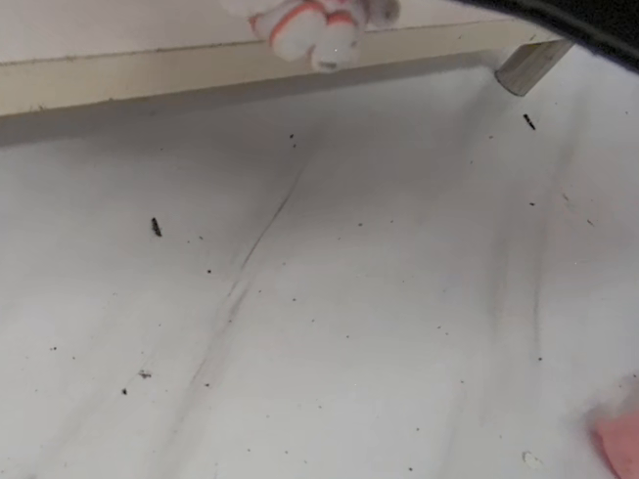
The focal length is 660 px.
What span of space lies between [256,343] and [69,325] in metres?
0.072

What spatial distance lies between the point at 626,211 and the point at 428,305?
22.7cm

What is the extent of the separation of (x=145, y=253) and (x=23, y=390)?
2.99 inches

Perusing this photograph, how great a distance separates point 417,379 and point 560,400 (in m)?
0.079

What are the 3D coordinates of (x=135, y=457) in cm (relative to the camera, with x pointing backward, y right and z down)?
(-18.4, -5.2, 5.9)

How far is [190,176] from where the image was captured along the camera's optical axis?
28.0cm

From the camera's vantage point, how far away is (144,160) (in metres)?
0.269

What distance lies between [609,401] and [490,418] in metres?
0.083

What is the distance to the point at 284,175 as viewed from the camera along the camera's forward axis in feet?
1.046

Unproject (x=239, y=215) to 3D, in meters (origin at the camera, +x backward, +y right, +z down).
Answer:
(-0.282, -0.034, -0.009)

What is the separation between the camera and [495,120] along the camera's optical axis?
483mm

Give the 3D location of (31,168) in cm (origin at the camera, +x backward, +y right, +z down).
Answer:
(-22.9, -10.3, -2.6)

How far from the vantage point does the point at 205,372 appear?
0.722 ft

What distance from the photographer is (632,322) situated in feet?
1.356

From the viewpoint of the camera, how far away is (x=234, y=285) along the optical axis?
0.835ft

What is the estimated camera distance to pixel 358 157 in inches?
14.36

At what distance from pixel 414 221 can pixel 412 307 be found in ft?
0.187

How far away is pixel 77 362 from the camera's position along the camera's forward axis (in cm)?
19.1
